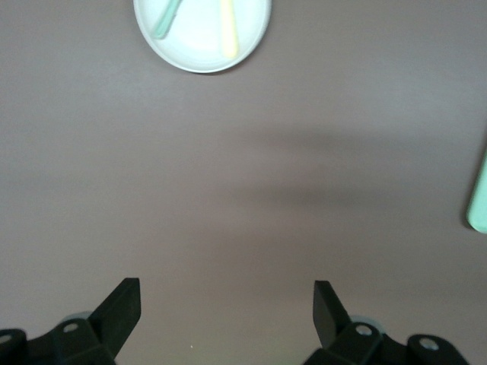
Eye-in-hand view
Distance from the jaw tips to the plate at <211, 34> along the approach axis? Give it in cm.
32.9 cm
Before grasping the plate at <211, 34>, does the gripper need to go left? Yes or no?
yes
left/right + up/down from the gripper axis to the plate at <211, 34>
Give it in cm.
left by 4.5 cm / up by 27.6 cm
